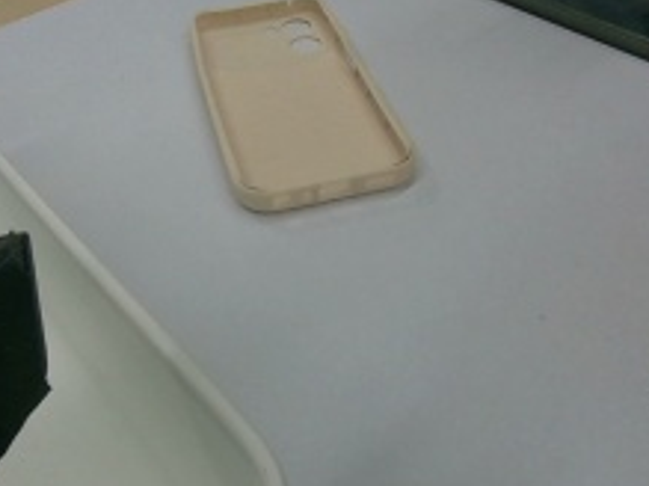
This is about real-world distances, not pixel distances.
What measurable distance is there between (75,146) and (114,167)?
27 millimetres

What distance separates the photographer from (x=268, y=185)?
28.1cm

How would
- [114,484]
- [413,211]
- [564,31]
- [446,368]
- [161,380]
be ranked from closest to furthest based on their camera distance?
[161,380], [114,484], [446,368], [413,211], [564,31]

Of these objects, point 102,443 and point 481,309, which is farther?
point 481,309

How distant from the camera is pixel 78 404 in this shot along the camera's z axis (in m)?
0.209

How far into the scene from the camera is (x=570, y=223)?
10.46 inches

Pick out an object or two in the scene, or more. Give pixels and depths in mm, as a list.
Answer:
- peach phone case [297,102]: 324 mm
- white tray [122,297]: 117 mm

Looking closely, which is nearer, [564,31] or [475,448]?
[475,448]

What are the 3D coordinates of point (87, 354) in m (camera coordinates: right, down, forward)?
(-0.077, 0.036, 0.207)

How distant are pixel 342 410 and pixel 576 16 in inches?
11.32

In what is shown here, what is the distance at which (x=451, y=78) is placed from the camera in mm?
339

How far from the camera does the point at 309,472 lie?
192 mm

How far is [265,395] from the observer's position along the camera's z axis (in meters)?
0.210

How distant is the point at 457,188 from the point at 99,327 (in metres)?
0.176

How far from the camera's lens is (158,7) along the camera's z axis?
1.318 ft

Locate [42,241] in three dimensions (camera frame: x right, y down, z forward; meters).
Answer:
(-0.067, 0.000, 0.150)

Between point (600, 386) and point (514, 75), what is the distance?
0.610 ft

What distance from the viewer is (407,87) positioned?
1.096 feet
